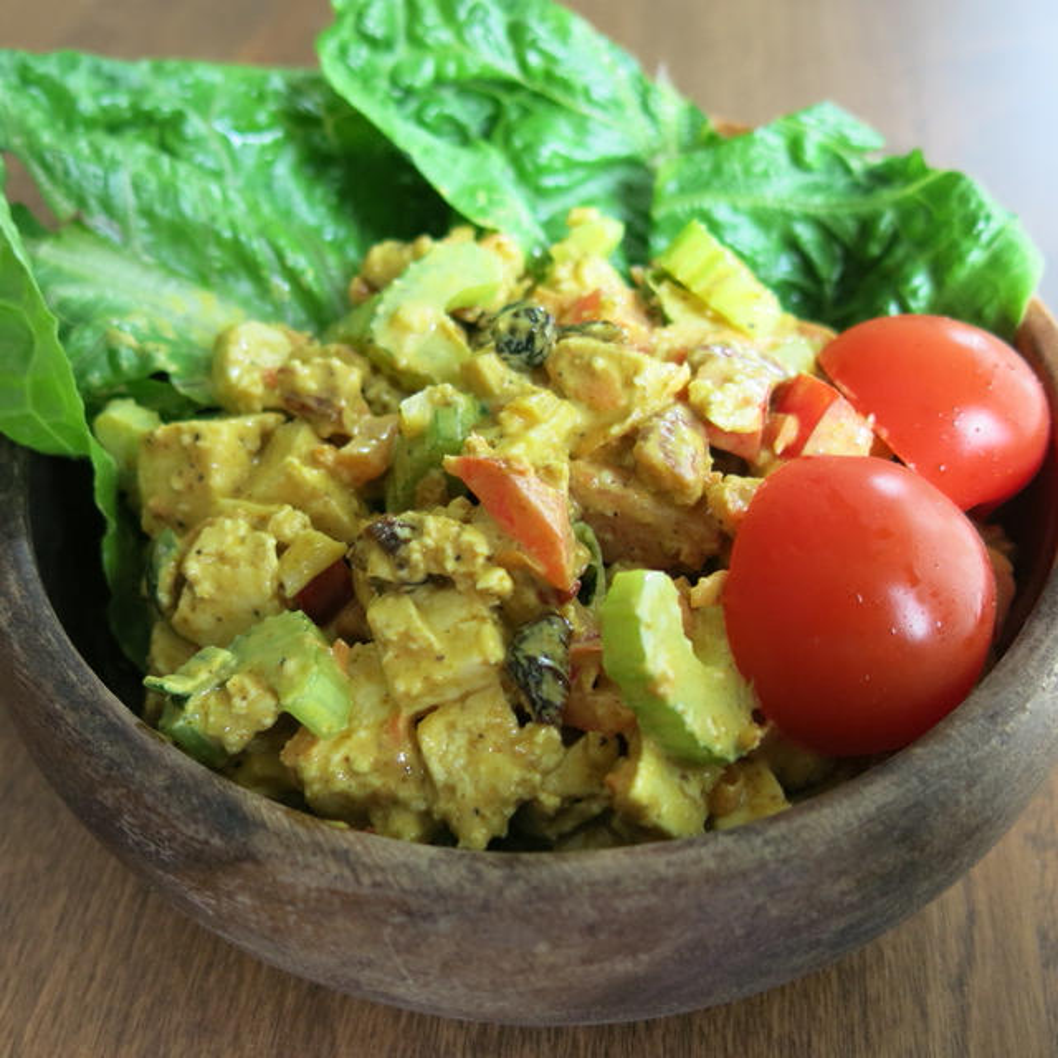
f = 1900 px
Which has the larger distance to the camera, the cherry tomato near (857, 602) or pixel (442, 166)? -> pixel (442, 166)
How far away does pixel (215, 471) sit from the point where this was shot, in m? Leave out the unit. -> 0.237
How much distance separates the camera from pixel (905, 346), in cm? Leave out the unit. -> 24.3
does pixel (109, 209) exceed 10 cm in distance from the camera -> Yep.
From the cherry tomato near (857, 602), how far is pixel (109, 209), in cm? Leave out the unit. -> 12.7
